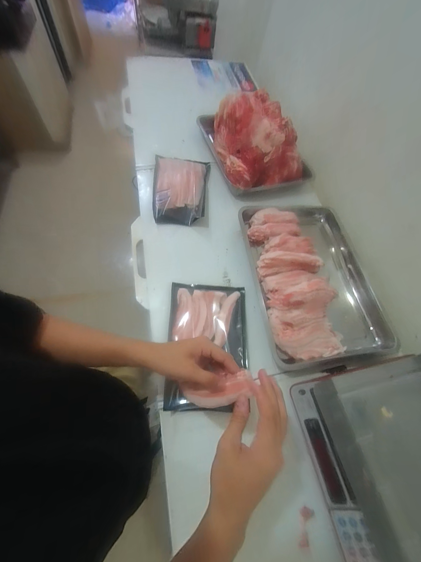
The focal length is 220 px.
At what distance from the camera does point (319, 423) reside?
452 mm

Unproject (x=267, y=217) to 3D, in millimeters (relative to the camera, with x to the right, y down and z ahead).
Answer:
(181, -201, 697)

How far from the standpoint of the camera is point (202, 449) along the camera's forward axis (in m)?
0.461

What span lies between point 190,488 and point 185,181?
0.793 metres

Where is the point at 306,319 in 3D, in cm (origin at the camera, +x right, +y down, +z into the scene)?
(24.0, 9.7, 55.5)

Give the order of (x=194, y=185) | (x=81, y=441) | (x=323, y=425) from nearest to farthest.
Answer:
(x=81, y=441)
(x=323, y=425)
(x=194, y=185)

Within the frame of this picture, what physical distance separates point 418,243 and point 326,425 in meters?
0.646

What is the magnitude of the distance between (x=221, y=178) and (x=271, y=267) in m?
0.385

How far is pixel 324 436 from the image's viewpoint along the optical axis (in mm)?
441

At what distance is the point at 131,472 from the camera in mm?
403

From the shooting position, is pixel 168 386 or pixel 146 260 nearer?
pixel 168 386

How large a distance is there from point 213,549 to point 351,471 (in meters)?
0.289

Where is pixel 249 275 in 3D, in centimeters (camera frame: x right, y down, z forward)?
(11.2, -1.5, 63.7)

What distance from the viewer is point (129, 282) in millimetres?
1788

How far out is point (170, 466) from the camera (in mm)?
447

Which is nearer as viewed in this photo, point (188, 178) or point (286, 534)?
point (286, 534)

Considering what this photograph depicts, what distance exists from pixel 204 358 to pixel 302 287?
30.9 centimetres

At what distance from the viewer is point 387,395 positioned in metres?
0.445

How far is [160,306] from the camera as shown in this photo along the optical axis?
0.608m

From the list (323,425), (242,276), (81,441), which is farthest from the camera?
(242,276)

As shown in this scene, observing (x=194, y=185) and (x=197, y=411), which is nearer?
(x=197, y=411)

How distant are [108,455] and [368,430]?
1.589 ft

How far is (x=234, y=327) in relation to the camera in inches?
22.44
